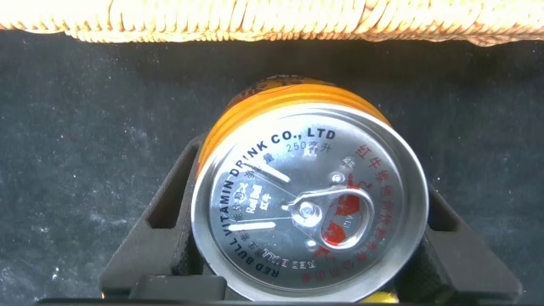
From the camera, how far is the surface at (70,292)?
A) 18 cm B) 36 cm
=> A
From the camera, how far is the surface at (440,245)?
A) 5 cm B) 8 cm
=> B
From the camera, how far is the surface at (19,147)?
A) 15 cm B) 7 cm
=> A
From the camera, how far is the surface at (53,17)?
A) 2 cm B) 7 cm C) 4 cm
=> B
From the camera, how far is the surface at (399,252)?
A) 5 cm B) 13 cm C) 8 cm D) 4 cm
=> C
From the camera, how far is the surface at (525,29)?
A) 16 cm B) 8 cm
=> B
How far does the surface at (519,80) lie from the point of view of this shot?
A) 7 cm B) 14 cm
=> B
